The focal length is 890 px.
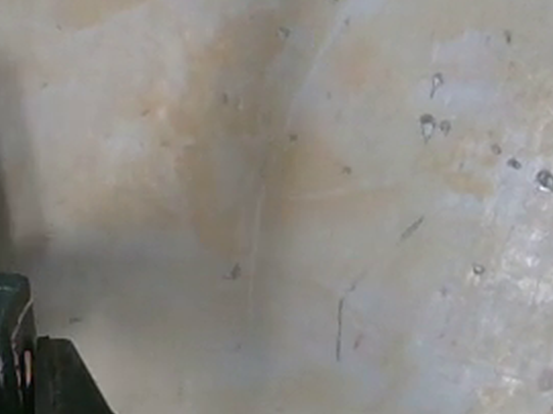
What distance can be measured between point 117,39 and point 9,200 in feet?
0.13

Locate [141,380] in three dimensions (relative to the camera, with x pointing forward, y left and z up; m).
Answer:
(0.176, 0.027, -0.035)

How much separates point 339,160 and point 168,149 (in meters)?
0.03

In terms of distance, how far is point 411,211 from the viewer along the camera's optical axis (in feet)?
0.54

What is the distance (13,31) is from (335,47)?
0.195 ft

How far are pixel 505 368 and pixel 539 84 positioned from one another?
50 mm

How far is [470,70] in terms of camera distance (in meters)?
0.16

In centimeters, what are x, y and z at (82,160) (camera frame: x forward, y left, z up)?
(16.8, 3.7, 0.9)

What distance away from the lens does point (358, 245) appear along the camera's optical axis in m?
0.17

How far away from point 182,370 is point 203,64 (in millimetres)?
60

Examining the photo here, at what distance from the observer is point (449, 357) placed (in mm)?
171

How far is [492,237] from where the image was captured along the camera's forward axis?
0.17 meters

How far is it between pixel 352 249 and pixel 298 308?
15 millimetres

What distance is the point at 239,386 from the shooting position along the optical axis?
17.5cm

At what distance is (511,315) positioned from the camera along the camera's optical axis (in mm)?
168

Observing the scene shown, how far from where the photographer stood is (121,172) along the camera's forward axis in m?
0.17

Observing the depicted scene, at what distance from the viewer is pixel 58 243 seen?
17.1cm

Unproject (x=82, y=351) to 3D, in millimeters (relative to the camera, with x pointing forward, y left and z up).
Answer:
(176, 39, -29)
